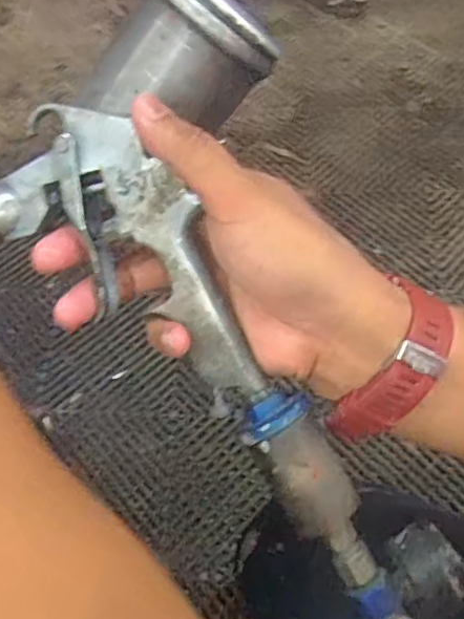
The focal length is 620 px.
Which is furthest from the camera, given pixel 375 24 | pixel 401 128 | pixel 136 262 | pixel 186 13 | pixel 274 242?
pixel 375 24

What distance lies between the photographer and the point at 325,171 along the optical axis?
1113 mm

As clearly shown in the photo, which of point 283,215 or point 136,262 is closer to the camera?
point 283,215

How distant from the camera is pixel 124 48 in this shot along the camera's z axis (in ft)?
0.974

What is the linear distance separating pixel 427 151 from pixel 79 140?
96.8 centimetres

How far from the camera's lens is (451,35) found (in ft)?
3.967

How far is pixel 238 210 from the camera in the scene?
256 mm

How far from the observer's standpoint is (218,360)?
29.4cm

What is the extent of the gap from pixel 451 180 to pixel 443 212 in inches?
4.16

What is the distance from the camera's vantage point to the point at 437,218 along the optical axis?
3.440 feet

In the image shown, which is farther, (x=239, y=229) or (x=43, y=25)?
(x=43, y=25)

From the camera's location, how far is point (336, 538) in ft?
0.978

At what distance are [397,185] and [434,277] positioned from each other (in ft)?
0.573

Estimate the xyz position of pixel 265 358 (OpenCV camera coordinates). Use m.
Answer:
(0.015, 0.022, 0.292)

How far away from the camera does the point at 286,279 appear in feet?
0.848

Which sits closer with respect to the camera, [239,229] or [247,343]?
[239,229]

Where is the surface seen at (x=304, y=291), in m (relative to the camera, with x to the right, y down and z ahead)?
(0.030, -0.008, 0.261)

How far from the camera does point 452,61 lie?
121.3 centimetres

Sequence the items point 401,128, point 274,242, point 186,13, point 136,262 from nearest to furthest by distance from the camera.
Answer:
point 274,242
point 186,13
point 136,262
point 401,128

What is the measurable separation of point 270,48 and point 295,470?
204 mm

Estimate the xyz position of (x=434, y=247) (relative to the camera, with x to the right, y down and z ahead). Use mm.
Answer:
(326, -102, 1012)

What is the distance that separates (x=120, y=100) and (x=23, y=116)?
0.962 meters

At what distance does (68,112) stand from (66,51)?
44.92 inches
